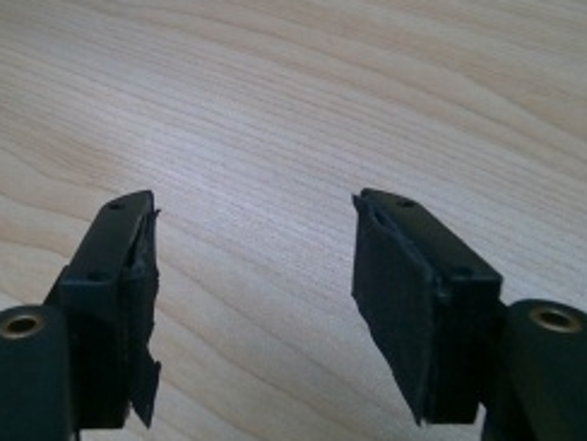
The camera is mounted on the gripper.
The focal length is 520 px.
1. At what distance from the camera does pixel (131,124) appear?
185 mm
2. What depth would a depth sensor at the camera report for pixel (489,104)?
187 mm
3. Between pixel (22,353) and pixel (131,124), how far is it?
139 mm
4. Measure the straight-line distance from pixel (429,328) to pixel (489,104).
130 mm
5. How far away does pixel (350,316) sit from the point where this was shot?
153 mm
6. Which is closer to where the photo was taken from, pixel (429,328) or pixel (27,275)?
Pixel (429,328)
7. Estimate the distance between the camera and pixel (470,287).
75 mm
8. Estimate the camera's range to pixel (22,353).
59 mm
